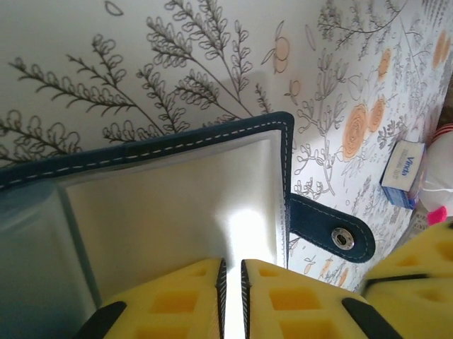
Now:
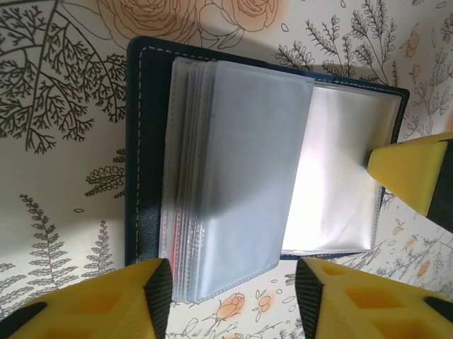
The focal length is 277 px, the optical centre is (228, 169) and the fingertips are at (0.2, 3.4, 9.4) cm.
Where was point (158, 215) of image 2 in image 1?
out of view
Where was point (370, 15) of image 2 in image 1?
[190, 22]
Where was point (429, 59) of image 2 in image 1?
[310, 68]
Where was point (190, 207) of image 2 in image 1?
out of view
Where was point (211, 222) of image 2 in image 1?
out of view
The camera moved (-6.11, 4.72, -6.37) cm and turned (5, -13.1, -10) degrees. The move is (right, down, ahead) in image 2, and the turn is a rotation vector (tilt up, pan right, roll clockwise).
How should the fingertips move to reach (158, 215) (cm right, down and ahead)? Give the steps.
Same point in image 1: out of view, so can't triangulate
Depth ≈ 11.1 cm
Right of the camera = (x − centre x) × depth / focal length = (158 − 228) × 11.1 / 277 = -2.8 cm
Down from the camera = (y − centre y) × depth / focal length = (215 − 169) × 11.1 / 277 = 1.8 cm
Offset = (right, down, depth) − fingertips = (-2.8, 1.8, 11.1) − (0.2, 3.4, 9.4) = (-3.0, -1.6, 1.7) cm
Between the fingers? no
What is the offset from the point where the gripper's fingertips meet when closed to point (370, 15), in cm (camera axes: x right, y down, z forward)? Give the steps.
Same point in image 1: (190, 22)
Lens distortion: small
With the camera's turn undone = (190, 22) rotated by (-5, 13.1, 10) degrees = (277, 52)
Shift in x = 277 − 370 = -93 px
Pixels from centre = 277 − 228 = 49 px
Depth = (focal length × move right − pixels from centre × move ahead) / shift = (277 × (-6.11) − 49 × (-6.37)) / (-93) = (-1692.47 − (-312.13)) / (-93) = -1380.34 / (-93) = 14.8 cm
Right of the camera ≈ 7.7 cm
Down from the camera ≈ -8.4 cm
Offset = (right, down, depth) − fingertips = (7.7, -8.4, 14.8) − (0.2, 3.4, 9.4) = (7.5, -11.8, 5.4) cm
Between the fingers? no
